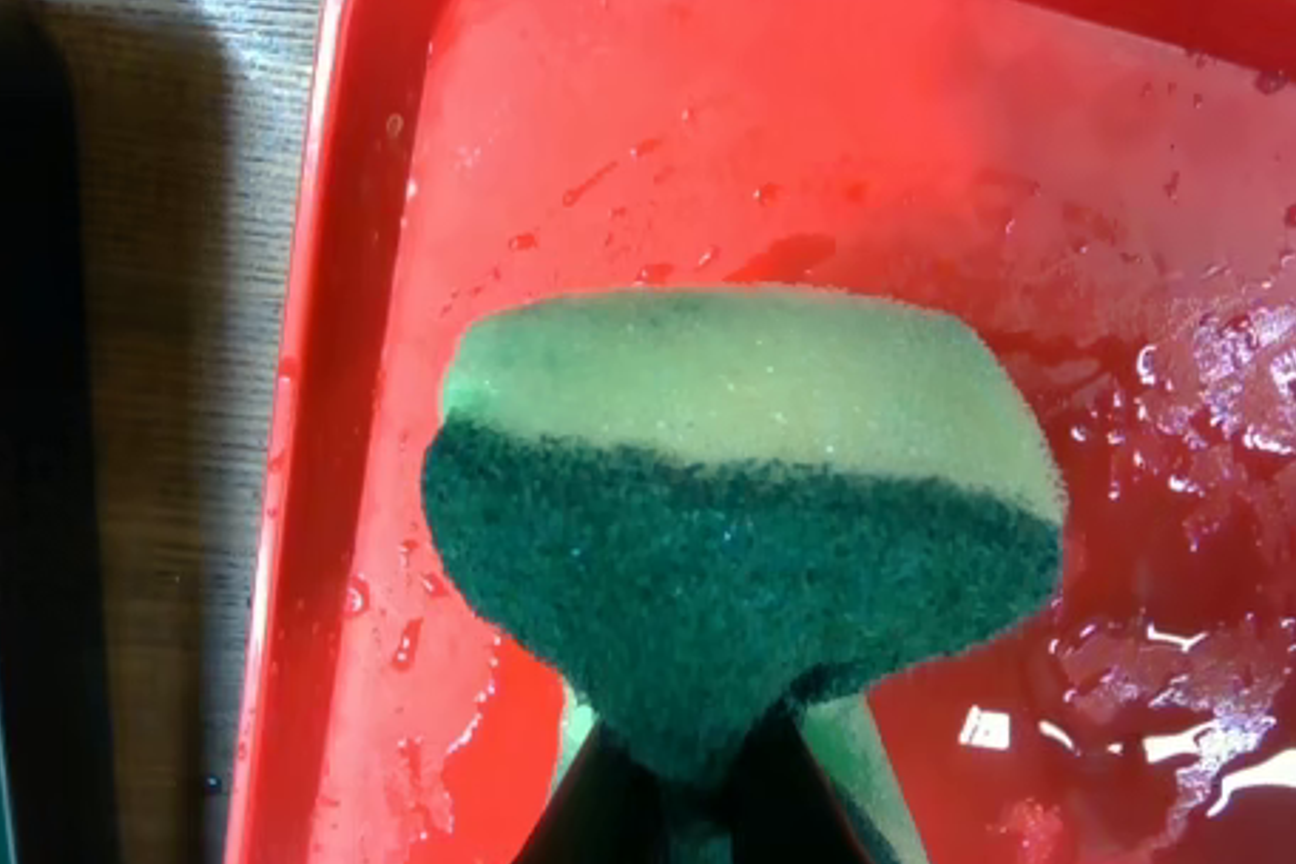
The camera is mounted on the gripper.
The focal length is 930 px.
Is there more horizontal room between the red tray at x=1018, y=106 and the right edge of the photo than between it and the left edge?
A: yes B: no

B

Sliding the red tray at x=1018, y=106 straight sideways out of the frame, which way is the shorter trip, right or left?
A: left B: right

B

